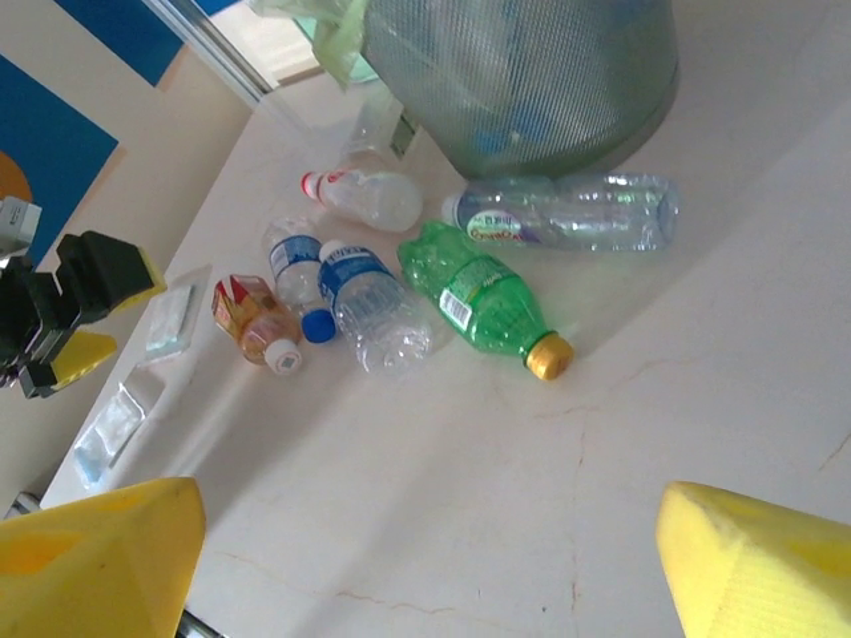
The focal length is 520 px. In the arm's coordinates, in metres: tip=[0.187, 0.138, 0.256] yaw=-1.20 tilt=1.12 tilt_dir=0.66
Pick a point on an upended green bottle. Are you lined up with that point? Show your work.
Upended green bottle: at (483, 298)
Spot straight below the gripper: (664, 603)
Error right in the picture ≈ -0.067 m
Error up in the picture ≈ 0.185 m
Picture right, in the arm's axes = (cos(yaw), sin(yaw)) = (cos(-1.20), sin(-1.20)) = (0.362, -0.932)
Picture up, in the arm's axes = (-sin(yaw), cos(yaw)) = (0.932, 0.362)
Move = error right · picture right + error up · picture up = -0.067 · (0.362, -0.932) + 0.185 · (0.932, 0.362) = (0.148, 0.129) m
Goal = tip + move = (0.187, 0.138) + (0.148, 0.129) = (0.335, 0.267) m
Length of the move = √(0.148² + 0.129²) = 0.196 m
Lined up (within 0.02 m)? 0.196 ≥ 0.02, so no
